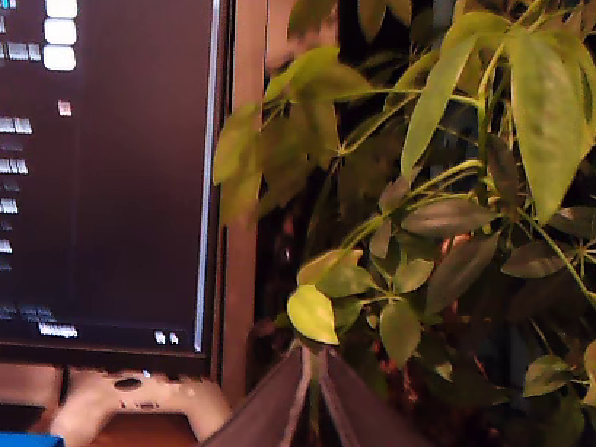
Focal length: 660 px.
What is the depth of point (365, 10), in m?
0.567
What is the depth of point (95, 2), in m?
0.468
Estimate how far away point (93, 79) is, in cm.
47.2
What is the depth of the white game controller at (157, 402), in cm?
56.5
